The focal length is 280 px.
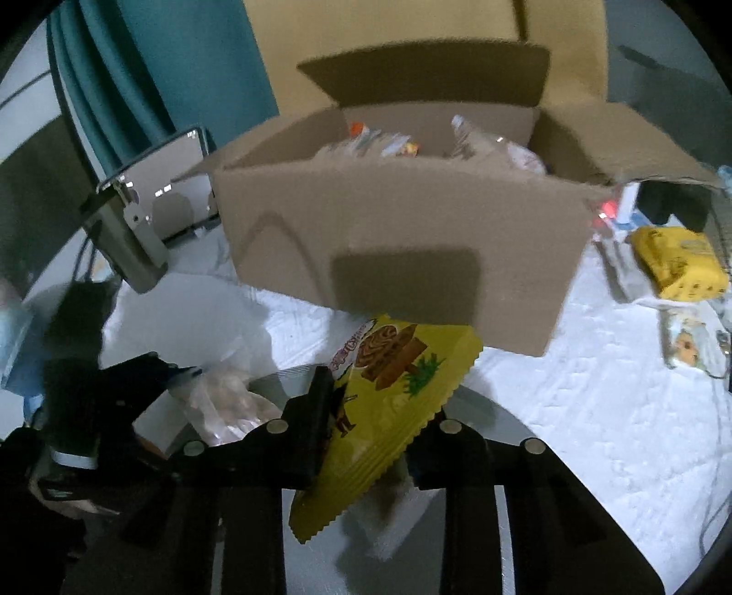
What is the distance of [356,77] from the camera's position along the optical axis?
0.805 feet

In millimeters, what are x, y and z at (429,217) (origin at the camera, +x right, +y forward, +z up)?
(35, 141, 43)

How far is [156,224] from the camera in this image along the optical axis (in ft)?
1.20

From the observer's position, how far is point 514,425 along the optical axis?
0.15 m

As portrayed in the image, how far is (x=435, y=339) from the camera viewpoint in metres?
0.09

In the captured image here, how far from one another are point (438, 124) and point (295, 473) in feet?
1.21

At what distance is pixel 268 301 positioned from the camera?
264mm

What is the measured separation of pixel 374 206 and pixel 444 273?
55mm

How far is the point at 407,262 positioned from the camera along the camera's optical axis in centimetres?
16.4

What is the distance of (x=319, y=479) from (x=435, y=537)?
0.334 feet

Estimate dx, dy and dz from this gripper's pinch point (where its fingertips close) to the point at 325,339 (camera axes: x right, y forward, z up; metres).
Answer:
(-0.030, 0.095, 0.004)

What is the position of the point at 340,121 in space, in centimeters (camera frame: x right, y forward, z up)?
(-2.9, 32.9, 24.3)

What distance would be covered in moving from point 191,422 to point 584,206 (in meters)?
0.26

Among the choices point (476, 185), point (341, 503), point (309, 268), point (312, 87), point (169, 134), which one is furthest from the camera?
point (169, 134)

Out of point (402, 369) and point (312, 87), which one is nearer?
point (402, 369)

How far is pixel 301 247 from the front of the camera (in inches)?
7.55

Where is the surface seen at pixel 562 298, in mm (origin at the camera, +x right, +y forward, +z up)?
(117, 135, 1)

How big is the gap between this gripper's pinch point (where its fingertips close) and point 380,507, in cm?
8.5

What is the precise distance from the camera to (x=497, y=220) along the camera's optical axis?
0.13 m

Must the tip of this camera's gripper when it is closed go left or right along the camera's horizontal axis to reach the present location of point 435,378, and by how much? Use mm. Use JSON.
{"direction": "right", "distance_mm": 21}

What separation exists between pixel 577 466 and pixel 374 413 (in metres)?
0.15

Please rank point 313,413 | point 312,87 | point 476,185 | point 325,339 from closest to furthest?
point 313,413
point 476,185
point 325,339
point 312,87

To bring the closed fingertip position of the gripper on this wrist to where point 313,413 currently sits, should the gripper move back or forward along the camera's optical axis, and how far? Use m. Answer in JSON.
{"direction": "back", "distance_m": 0.041}

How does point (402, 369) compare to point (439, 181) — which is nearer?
point (402, 369)

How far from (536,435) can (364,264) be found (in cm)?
15.9

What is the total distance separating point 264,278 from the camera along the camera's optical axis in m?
0.23
